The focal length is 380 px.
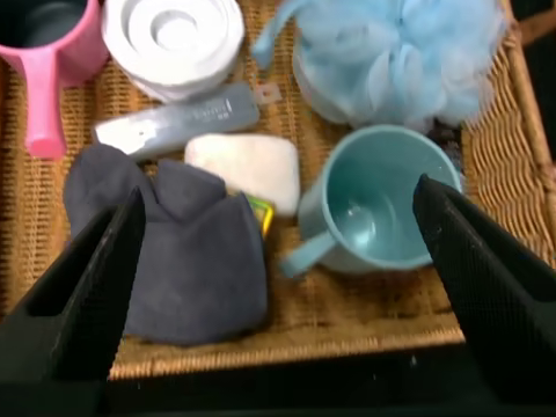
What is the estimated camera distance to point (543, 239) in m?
0.27

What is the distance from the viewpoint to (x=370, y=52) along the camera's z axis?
0.749 ft

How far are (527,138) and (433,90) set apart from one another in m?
0.09

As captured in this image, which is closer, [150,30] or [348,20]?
[348,20]

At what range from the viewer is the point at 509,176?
291mm

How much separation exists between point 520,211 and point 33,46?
400 mm

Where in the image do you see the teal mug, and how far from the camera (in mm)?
[372, 217], 293 mm

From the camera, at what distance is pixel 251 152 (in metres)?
0.27

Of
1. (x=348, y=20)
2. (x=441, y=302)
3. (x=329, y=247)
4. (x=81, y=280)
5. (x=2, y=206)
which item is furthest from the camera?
(x=441, y=302)

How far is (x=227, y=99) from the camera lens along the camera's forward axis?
293 millimetres

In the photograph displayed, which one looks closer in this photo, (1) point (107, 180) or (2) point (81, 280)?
(2) point (81, 280)

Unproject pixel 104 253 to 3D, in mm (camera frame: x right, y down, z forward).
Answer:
(-42, 11, 88)

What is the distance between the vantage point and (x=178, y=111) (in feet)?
0.93

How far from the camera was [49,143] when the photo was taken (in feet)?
0.69

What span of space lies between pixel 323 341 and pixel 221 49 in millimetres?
219

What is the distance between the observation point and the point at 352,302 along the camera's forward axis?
0.29 metres

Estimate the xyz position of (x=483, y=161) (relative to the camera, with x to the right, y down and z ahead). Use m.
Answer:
(0.164, -0.038, 0.312)

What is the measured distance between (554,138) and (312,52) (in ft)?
0.85
